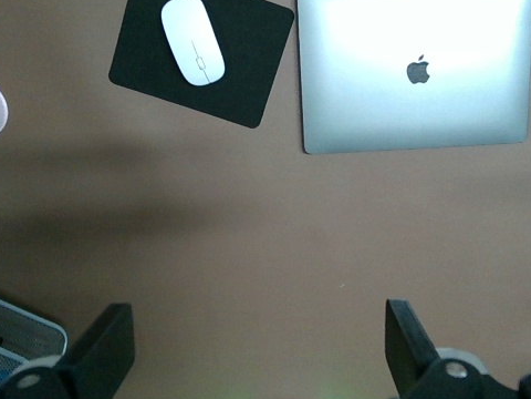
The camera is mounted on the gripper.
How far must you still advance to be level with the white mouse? 38.0 centimetres
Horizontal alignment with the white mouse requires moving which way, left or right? left
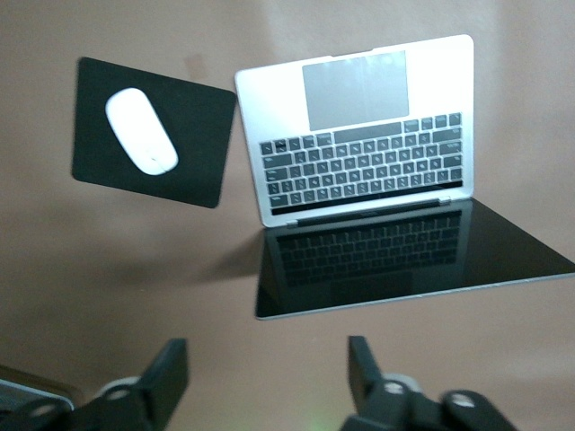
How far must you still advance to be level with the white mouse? 29.0 centimetres
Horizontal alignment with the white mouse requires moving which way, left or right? left
